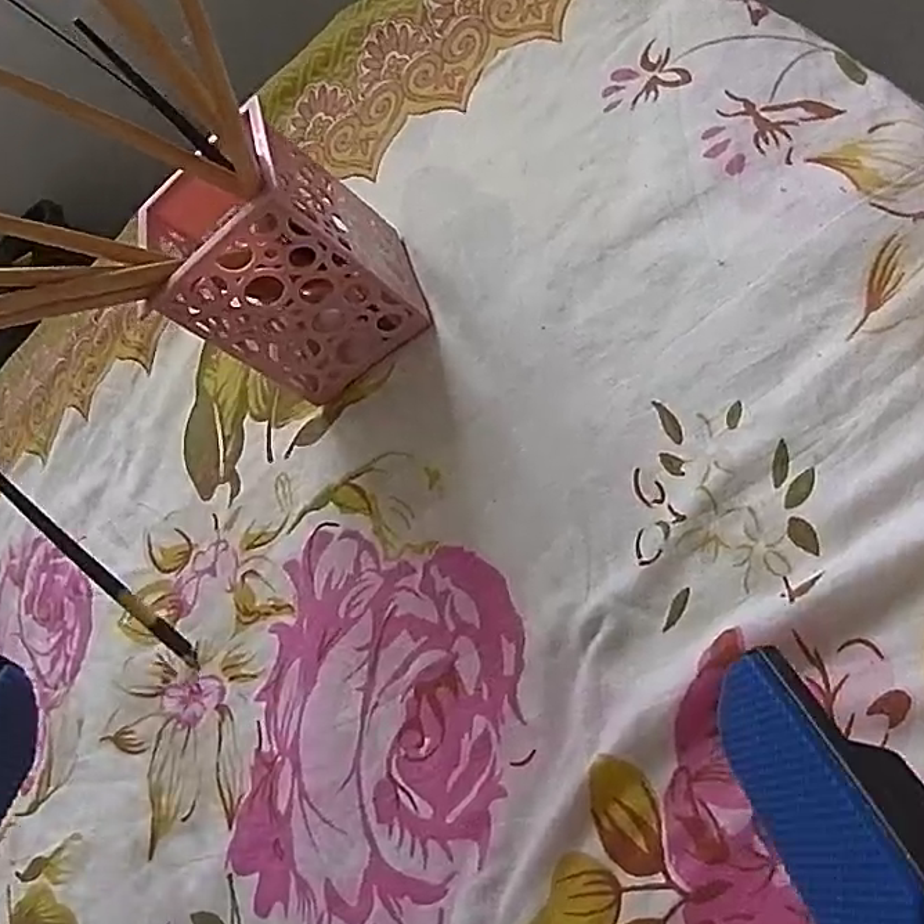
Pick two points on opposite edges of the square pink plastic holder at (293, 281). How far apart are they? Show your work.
Real size ~ 12.3 cm
Edge pixels: (174, 176), (375, 364)
Apparent size = sqrt((375 - 174)**2 + (364 - 176)**2) = 275 px
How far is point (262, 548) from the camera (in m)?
0.374
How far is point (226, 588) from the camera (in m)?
0.380
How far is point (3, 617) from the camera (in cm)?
50.3
